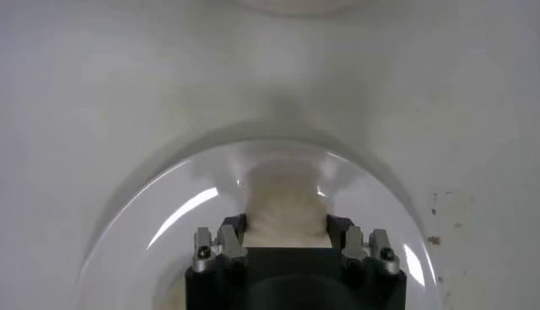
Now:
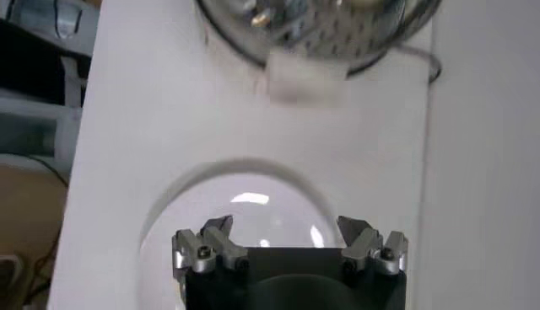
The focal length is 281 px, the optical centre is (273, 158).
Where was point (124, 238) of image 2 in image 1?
[58, 272]
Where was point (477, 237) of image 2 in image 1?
out of view
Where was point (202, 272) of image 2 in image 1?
on the gripper
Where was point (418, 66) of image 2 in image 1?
out of view
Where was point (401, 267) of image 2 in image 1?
on the gripper
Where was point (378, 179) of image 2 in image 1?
[477, 123]
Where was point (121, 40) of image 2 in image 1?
out of view
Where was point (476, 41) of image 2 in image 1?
out of view
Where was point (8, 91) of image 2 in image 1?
out of view
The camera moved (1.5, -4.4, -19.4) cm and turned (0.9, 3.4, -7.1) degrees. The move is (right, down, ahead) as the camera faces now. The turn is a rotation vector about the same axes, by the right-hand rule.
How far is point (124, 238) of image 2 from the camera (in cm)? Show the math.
Same point in image 1: (58, 272)
Lens distortion: small
With the camera's turn undone = (58, 272) rotated by (-0.9, -3.4, 7.1) degrees = (15, 253)
Shift in x = 15 - 124 = -109 px
Pixels from centre = 15 - 273 = -258 px
Depth = (focal length · move right - pixels from centre · move ahead) / shift = (281 · 1.5 - (-258) · (-19.4)) / (-109) = (421.5 - 5005.2) / (-109) = -4583.7 / (-109) = 42.1 cm
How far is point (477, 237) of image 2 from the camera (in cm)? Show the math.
Same point in image 1: out of view, so can't triangulate
Depth by eye ≈ 53.9 cm
